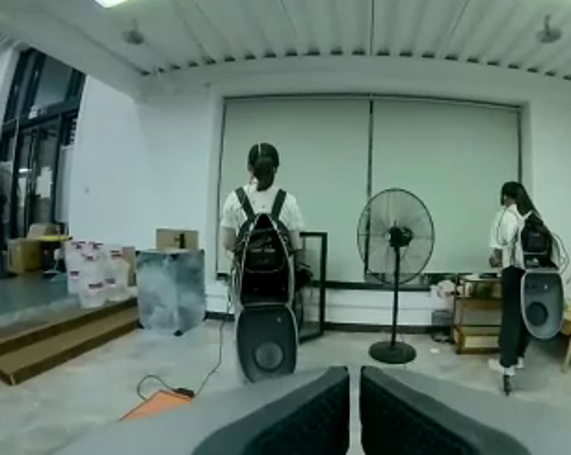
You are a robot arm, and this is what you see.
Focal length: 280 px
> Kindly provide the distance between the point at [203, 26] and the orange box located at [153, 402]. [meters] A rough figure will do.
About 2.9 meters.
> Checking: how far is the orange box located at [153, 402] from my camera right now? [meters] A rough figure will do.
About 0.9 meters.
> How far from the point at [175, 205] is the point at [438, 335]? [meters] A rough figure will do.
About 3.2 meters.
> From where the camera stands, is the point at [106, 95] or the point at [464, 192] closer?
The point at [464, 192].
